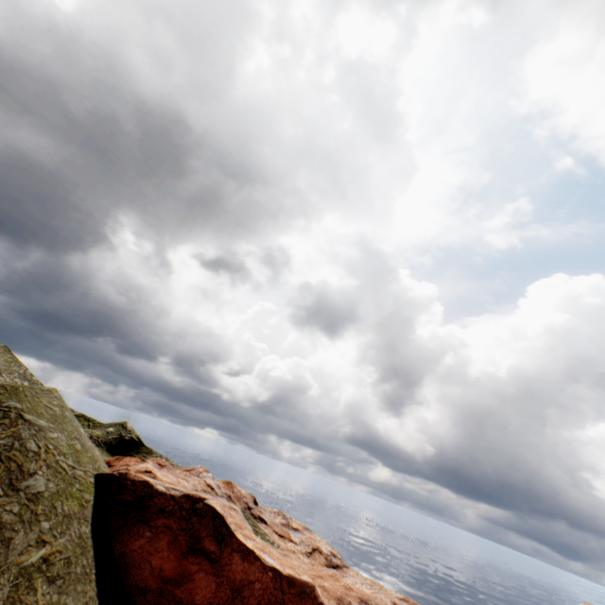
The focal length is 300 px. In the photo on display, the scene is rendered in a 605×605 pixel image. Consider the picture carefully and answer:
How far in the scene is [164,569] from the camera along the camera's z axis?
22.3 m

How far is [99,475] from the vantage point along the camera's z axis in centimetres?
2555

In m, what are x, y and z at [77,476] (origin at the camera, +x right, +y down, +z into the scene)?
(-17.54, 13.57, 23.53)

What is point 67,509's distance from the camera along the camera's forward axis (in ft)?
68.9

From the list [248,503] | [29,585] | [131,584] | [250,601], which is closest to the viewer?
[29,585]

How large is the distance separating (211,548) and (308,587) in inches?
381

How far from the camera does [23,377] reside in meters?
49.4

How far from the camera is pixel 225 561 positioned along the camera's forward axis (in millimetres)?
23594

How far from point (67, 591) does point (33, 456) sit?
879 cm

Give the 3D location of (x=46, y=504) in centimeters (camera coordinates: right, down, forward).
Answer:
(-1684, 1329, 1992)

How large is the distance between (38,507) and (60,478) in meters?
2.82

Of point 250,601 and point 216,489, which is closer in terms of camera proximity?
point 250,601

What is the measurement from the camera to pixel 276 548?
36.7 meters

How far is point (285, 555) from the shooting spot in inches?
1420

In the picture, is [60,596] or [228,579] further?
[228,579]

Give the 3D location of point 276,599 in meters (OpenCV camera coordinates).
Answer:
(-2.08, 23.74, 24.16)

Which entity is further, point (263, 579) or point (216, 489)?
point (216, 489)

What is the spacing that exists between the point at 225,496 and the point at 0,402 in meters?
25.9

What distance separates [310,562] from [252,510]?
9821 mm

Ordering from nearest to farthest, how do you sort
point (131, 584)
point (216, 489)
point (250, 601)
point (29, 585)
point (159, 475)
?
point (29, 585) < point (131, 584) < point (250, 601) < point (159, 475) < point (216, 489)

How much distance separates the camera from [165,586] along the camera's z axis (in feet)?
72.0

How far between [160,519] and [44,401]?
14.4 metres

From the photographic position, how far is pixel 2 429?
21.3 meters
